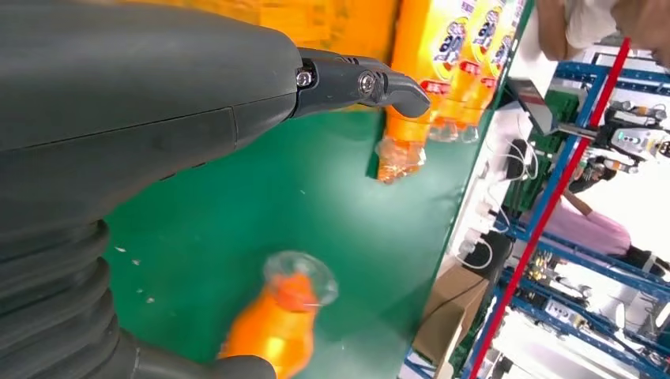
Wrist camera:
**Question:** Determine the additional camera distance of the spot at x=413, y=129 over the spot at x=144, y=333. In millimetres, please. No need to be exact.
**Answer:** 122 mm.

